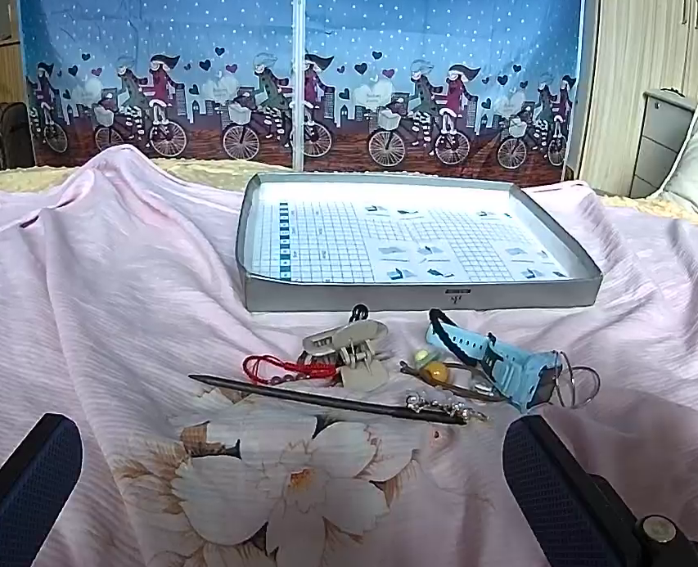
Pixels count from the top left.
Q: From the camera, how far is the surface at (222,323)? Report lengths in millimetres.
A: 374 millimetres
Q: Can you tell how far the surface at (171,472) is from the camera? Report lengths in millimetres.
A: 209 millimetres
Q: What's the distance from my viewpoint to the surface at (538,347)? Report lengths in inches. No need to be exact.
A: 15 inches
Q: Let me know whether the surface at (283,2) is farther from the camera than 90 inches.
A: no
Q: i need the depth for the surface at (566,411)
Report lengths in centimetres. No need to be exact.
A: 31 centimetres
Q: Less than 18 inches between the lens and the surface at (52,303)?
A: yes
